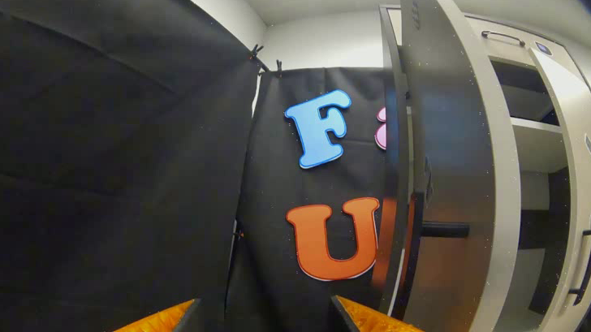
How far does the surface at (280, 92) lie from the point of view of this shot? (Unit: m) 1.011 m
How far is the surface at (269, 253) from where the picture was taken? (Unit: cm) 78.2 cm
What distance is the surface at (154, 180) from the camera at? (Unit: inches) 22.6 in
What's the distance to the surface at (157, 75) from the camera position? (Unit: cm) 57.5 cm
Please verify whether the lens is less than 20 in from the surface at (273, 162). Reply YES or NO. NO
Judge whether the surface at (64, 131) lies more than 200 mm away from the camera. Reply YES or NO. YES
